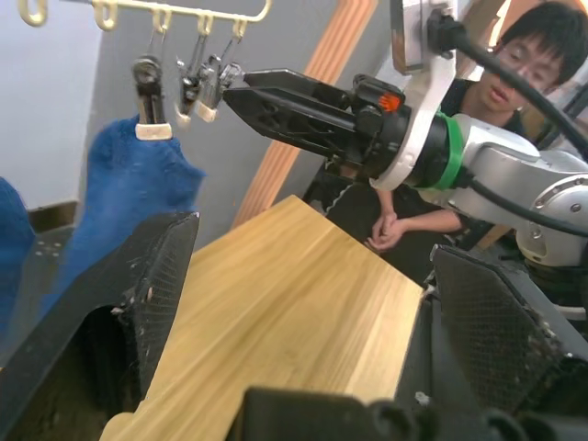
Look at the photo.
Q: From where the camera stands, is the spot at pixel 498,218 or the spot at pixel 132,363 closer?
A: The spot at pixel 132,363, it seems.
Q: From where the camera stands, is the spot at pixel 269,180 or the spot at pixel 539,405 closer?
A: The spot at pixel 539,405, it seems.
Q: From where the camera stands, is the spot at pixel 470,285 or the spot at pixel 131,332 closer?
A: The spot at pixel 131,332, it seems.
